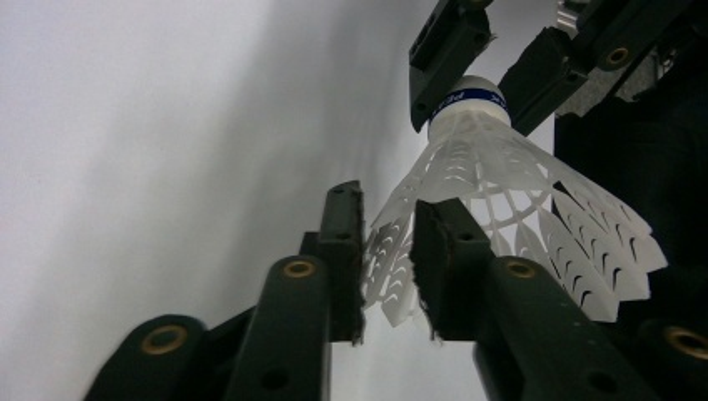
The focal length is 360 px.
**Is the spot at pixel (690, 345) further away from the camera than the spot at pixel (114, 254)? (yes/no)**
no

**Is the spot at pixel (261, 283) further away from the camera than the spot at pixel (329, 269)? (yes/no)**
yes

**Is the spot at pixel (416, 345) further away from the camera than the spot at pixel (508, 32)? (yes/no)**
no

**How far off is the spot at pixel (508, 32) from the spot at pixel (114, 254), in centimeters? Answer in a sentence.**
In the real scene, the spot at pixel (114, 254) and the spot at pixel (508, 32) are separated by 27.6 cm, point to point.

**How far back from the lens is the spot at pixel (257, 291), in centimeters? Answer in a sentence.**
The scene depth at the spot at pixel (257, 291) is 17.3 cm.

